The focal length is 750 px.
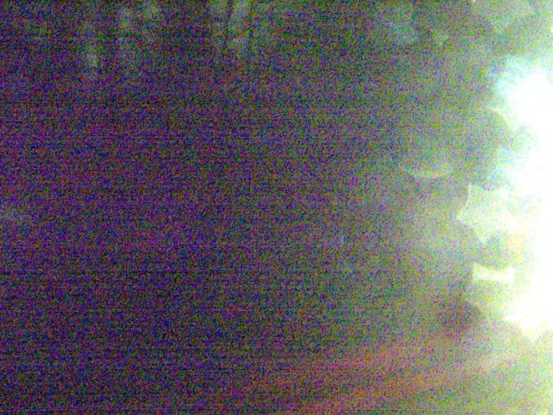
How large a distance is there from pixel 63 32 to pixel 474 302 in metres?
12.6

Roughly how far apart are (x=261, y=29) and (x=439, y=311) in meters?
4.80

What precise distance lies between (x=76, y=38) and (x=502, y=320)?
12696 mm

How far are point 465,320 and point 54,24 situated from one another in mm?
12353

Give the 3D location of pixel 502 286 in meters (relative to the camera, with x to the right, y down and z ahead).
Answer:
(3.13, 1.04, 10.56)

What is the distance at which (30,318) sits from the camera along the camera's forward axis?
33.4 ft

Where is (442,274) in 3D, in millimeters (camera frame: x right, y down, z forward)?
(2157, 827, 9881)

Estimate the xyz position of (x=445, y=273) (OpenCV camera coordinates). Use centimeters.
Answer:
(227, 84, 1021)

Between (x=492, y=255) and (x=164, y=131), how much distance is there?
7.68 meters

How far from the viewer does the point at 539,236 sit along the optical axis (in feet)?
44.9

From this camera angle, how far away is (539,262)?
1184 cm

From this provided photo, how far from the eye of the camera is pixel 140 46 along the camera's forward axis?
81.8 feet

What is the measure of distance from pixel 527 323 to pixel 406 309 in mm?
1636

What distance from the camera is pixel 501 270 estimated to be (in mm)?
11834

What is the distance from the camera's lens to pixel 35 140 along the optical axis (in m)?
6.90

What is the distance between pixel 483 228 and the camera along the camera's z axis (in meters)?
14.3

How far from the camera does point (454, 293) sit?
10.1m

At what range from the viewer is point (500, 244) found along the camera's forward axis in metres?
12.0
